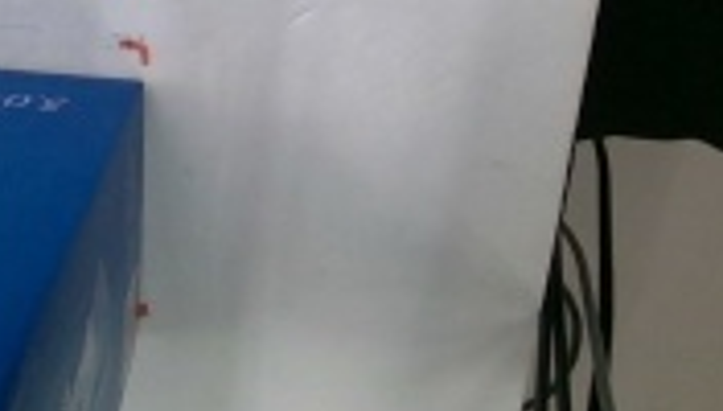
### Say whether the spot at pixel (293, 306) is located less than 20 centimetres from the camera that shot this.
no

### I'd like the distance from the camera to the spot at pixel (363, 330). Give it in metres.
It's about 0.33 metres away.

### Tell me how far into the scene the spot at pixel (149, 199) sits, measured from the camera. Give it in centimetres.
It's about 30 centimetres away.

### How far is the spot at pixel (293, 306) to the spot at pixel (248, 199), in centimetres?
That's roughly 4 centimetres.

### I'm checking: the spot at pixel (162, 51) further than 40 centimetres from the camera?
no

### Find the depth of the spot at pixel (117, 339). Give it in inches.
That's 10 inches.

